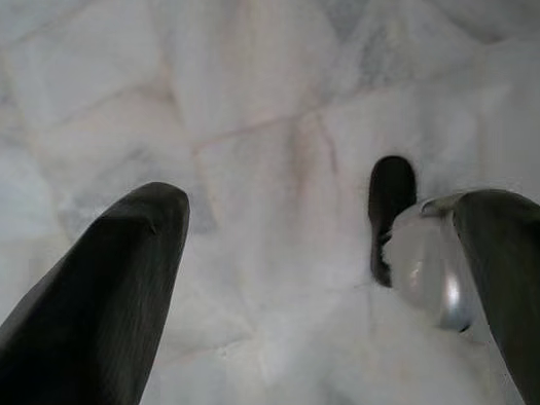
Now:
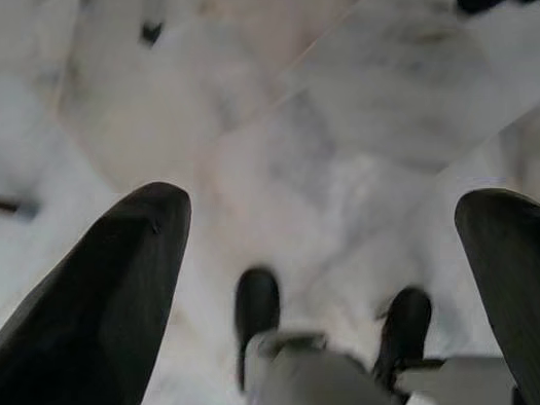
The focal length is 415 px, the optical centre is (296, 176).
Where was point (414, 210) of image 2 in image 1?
[446, 73]
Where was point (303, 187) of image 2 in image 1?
[334, 10]
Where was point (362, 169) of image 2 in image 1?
[404, 10]
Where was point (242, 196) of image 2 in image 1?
[269, 0]
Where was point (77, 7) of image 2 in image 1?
out of view
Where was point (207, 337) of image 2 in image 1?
[194, 126]
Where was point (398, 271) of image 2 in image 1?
[404, 132]
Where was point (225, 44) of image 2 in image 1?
out of view
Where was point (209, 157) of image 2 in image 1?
out of view
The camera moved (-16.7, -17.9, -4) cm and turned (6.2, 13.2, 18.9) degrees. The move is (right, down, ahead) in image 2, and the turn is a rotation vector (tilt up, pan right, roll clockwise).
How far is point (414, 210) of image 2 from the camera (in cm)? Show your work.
In image 1: (446, 73)
Lens distortion: small
Corrected for the turn = (446, 73) rotated by (-6.2, -13.2, -18.9) degrees = (313, 98)
Shift in y = 98 - 210 = -112 px
Pixels from centre = 98 - 176 = -78 px
Depth = (focal length * move down - pixels from centre * move ahead) / shift = (415 * (-17.9) - (-78) * (-4)) / (-112) = (-7428.5 - 312) / (-112) = -7740.5 / (-112) = 69.1 cm
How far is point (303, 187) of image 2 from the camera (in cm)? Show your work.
In image 1: (334, 10)
Lens distortion: small
Corrected for the turn = (334, 10) rotated by (-6.2, -13.2, -18.9) degrees = (192, 69)
Shift in y = 69 - 187 = -118 px
Pixels from centre = 69 - 176 = -107 px
Depth = (focal length * move down - pixels from centre * move ahead) / shift = (415 * (-17.9) - (-107) * (-4)) / (-118) = (-7428.5 - 428) / (-118) = -7856.5 / (-118) = 66.6 cm
